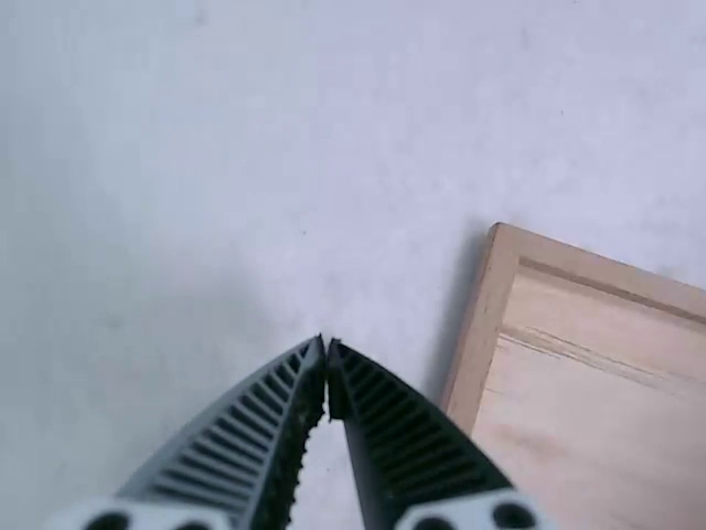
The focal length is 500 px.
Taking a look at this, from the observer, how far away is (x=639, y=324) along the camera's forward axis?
0.172 metres

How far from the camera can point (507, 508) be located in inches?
3.08

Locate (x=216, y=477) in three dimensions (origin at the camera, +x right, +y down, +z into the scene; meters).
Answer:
(-0.021, 0.037, 0.086)

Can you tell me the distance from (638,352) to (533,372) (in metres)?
0.038

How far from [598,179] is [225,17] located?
5.53 inches

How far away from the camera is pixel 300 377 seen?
0.373ft

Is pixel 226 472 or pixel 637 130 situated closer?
pixel 226 472

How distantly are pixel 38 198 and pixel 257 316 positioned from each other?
0.079 metres

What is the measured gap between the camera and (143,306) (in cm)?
16.1

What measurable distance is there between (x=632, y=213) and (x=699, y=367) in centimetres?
5.7

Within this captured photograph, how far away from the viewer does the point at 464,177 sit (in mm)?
173

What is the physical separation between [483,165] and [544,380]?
2.96 inches

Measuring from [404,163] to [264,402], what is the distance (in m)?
0.098

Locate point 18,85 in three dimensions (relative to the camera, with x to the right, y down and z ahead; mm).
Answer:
(-105, -56, 164)

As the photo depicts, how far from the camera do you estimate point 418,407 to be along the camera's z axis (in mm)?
103

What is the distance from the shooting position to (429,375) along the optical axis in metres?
0.166

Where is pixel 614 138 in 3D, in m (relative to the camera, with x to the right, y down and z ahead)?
(0.097, -0.042, 0.178)

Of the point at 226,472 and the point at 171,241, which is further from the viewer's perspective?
the point at 171,241

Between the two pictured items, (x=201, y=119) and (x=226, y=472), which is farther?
(x=201, y=119)

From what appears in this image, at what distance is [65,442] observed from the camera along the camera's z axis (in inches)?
6.12

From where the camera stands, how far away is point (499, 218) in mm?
173
